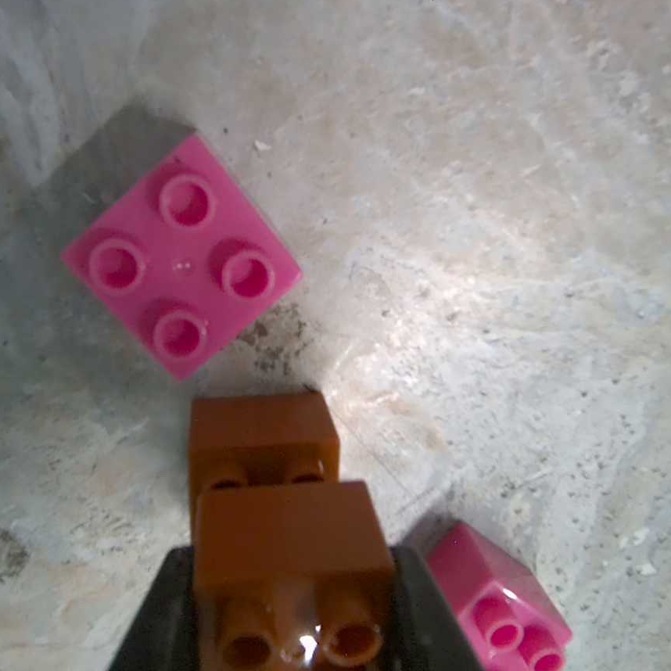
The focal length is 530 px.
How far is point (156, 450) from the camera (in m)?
0.127
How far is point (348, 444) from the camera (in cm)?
13.1
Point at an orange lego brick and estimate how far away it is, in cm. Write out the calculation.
Location: (295, 568)
Edge pixels: (198, 610), (389, 604)
Apparent size = √((389 − 198)² + (610 − 604)²) = 191 px
Real size ≈ 2.9 cm
Distance from the camera = focal length × real size / apparent size = 530 × 2.9 / 191 = 8.0 cm
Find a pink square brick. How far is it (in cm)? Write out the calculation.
Location: (181, 259)
Edge pixels: (126, 194), (245, 327)
Apparent size = √((245 − 126)² + (327 − 194)²) = 178 px
Real size ≈ 3.1 cm
Distance from the camera = focal length × real size / apparent size = 530 × 3.1 / 178 = 9.2 cm
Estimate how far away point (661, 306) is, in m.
0.131
